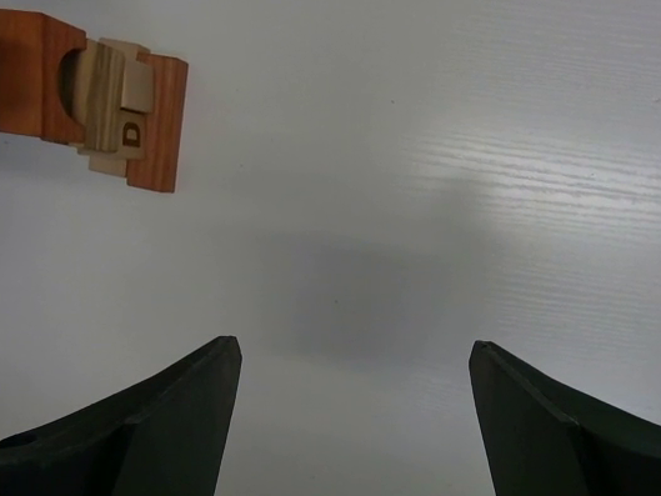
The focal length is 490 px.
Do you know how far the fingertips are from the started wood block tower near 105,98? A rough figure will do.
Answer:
roughly 24cm
